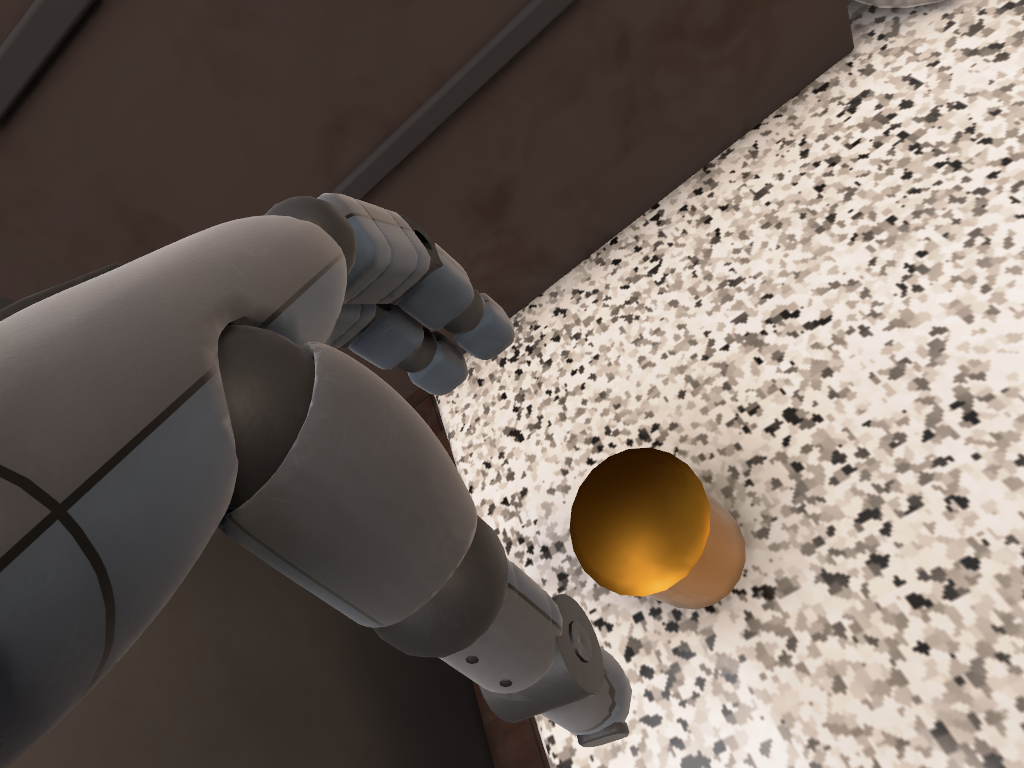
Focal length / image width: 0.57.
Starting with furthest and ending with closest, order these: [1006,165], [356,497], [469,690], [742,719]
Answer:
[469,690], [1006,165], [742,719], [356,497]

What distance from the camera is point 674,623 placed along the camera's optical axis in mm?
255

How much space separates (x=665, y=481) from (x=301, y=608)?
0.942 meters

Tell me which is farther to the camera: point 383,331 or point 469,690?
point 469,690

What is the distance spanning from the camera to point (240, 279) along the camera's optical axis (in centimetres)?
7.7

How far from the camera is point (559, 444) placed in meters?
0.327

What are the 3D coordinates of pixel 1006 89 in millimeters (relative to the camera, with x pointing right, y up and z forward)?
(225, 134, 270)

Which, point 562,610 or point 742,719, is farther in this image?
point 742,719

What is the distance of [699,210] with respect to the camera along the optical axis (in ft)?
1.116

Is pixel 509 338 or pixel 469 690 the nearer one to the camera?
pixel 509 338

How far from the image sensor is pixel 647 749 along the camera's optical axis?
241 millimetres

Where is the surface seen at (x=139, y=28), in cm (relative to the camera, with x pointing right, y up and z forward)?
(-13.9, 13.3, 22.2)

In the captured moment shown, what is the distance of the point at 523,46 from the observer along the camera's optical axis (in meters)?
0.266

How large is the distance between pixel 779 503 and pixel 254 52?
28.5 cm

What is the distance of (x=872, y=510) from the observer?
231 mm

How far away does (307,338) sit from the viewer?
88 millimetres

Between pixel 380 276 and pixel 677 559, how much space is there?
14.3cm

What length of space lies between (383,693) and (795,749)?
3.174ft

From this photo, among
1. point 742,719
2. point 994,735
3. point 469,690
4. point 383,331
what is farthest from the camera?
point 469,690

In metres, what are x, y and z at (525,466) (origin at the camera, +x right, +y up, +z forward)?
(0.008, -0.046, 0.334)

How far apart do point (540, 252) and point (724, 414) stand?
0.147 metres

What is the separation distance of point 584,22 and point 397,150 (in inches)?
4.06

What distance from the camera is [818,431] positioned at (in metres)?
0.254
